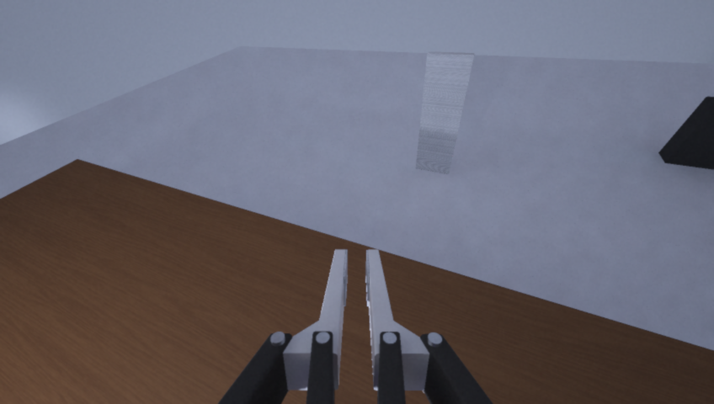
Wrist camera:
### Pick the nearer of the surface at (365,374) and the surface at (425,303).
The surface at (365,374) is closer.

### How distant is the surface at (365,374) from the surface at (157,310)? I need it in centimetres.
Approximately 35.8 cm.

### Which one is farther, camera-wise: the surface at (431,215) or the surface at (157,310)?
The farther one is the surface at (431,215).

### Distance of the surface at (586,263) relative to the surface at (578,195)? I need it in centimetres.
They're about 54.5 cm apart.

